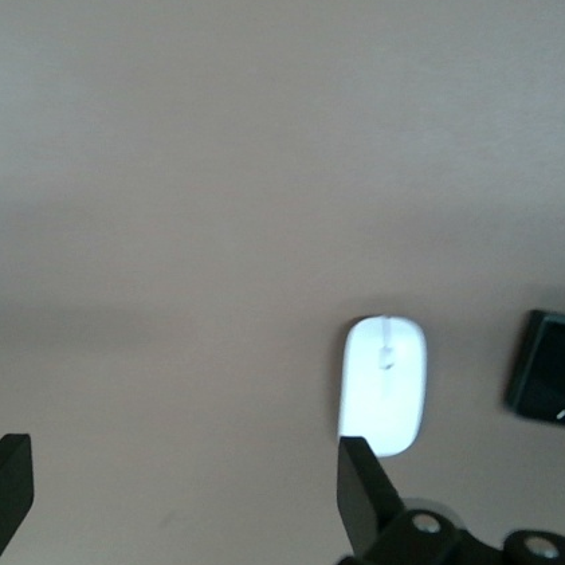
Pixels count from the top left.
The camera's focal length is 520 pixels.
[request] What is the current distance between the fingertips and the mouse?
A. 1.065 m
B. 0.664 m
C. 0.258 m
D. 0.414 m
[reply] C
